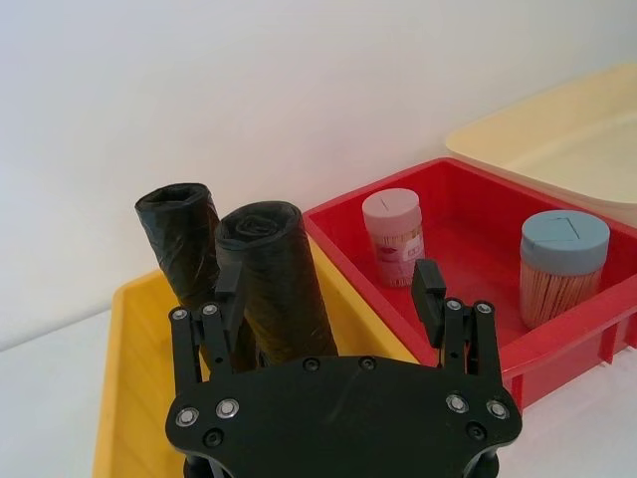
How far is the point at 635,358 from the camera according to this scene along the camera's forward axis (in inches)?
11.09

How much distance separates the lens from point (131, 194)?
386 mm

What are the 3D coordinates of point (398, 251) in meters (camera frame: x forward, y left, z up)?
(0.348, -0.072, -0.010)

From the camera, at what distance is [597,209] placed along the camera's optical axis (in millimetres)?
289

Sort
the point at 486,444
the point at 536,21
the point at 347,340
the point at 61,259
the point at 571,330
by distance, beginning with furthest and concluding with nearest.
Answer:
1. the point at 536,21
2. the point at 61,259
3. the point at 347,340
4. the point at 571,330
5. the point at 486,444

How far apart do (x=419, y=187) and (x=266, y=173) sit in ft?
0.562

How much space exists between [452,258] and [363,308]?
0.185 m

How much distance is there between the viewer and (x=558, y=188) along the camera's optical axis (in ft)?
1.035

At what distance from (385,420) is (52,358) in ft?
1.334

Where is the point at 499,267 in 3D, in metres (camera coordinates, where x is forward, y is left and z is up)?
(0.369, -0.172, -0.025)

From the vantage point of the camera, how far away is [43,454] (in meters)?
0.300

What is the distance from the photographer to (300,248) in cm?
18.9

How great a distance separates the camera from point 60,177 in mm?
353

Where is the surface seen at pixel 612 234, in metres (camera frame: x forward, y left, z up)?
(0.265, -0.202, 0.004)

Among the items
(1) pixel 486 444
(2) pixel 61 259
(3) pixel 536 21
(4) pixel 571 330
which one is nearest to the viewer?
(1) pixel 486 444

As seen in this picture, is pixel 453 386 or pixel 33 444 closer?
pixel 453 386

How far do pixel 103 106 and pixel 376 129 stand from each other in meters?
0.302

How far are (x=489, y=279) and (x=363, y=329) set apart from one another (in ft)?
0.580

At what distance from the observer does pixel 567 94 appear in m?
0.524

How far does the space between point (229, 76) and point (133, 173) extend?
0.438ft

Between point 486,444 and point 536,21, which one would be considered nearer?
point 486,444

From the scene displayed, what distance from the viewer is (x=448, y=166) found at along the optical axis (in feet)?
1.396
